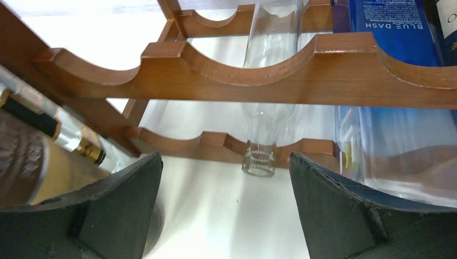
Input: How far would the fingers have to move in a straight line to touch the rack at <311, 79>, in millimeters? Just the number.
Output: 69
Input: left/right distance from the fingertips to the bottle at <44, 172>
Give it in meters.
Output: left 0.091
